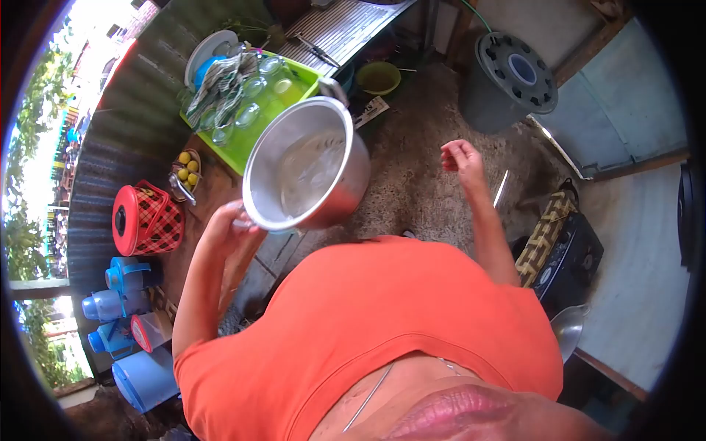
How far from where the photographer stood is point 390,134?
140.0 cm

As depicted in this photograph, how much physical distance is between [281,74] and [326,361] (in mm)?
683

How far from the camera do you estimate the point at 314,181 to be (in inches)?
17.42

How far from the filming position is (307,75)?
54.0 cm

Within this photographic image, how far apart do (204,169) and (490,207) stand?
80.2 centimetres

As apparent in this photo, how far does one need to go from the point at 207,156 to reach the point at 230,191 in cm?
17.7

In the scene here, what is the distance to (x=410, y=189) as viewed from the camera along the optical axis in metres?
1.368

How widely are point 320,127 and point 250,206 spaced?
0.225 metres

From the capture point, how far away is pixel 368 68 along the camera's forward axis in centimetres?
103.5

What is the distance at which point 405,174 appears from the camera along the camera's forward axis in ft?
4.534

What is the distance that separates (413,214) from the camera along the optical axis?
4.435 feet

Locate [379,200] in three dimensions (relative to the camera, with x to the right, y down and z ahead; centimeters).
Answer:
(17.9, -9.1, 140.2)

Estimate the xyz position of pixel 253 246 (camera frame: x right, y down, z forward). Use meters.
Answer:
(-0.288, 0.095, 0.623)

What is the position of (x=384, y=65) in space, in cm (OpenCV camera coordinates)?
(18.0, -80.1, 101.2)

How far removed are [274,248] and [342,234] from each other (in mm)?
431

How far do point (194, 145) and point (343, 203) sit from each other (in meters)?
0.674

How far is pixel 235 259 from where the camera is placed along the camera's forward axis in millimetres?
604

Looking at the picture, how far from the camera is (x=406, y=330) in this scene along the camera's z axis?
0.178 metres
